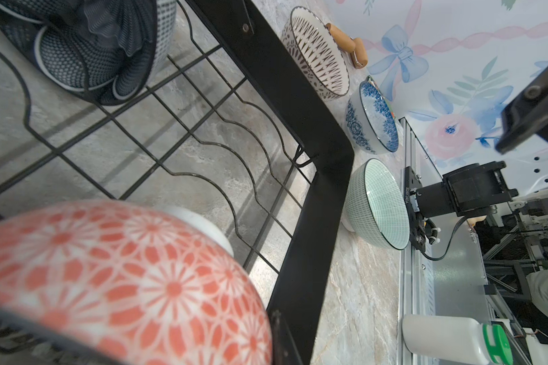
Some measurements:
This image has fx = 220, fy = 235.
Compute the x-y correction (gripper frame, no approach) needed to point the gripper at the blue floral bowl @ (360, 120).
Right: 14.3 cm, up: 3.2 cm.
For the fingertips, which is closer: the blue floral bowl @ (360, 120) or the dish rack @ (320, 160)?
The dish rack.
